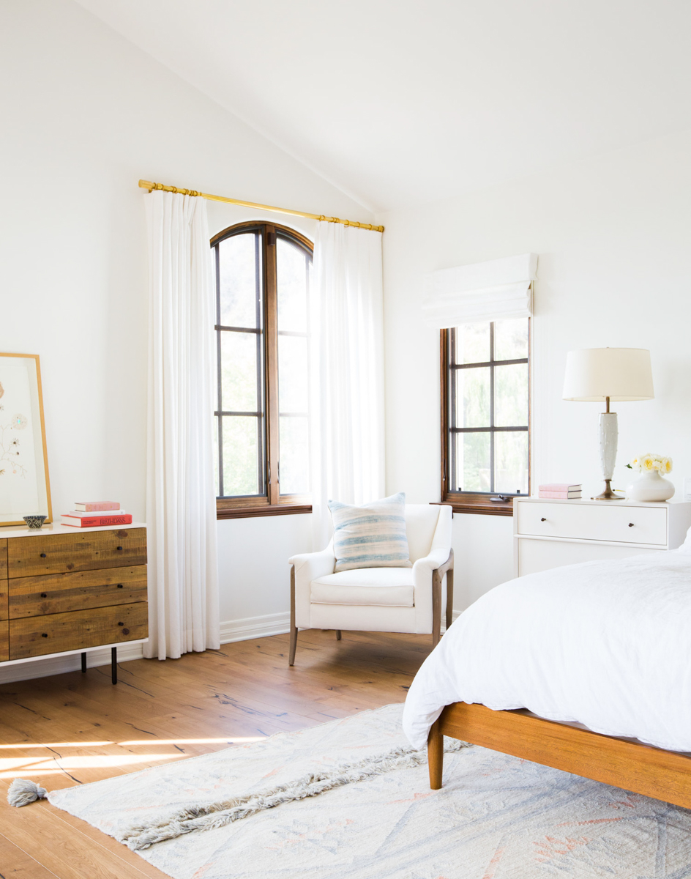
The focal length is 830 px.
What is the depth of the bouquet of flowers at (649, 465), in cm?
380.5
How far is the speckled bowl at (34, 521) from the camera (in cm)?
363.5
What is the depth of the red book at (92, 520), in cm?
377.0
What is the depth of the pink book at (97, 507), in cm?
381.8
